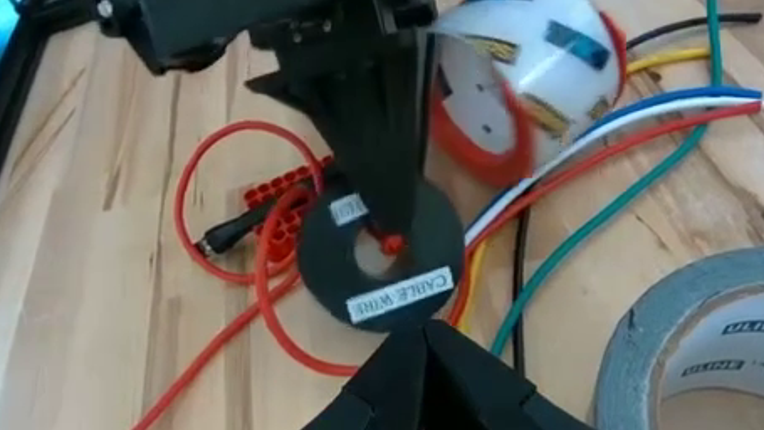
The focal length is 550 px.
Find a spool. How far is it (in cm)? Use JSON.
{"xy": [531, 59], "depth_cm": 21.9}
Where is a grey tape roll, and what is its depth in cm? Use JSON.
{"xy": [763, 269], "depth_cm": 15.1}
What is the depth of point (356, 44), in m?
0.165
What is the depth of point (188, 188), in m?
0.344
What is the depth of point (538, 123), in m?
0.233
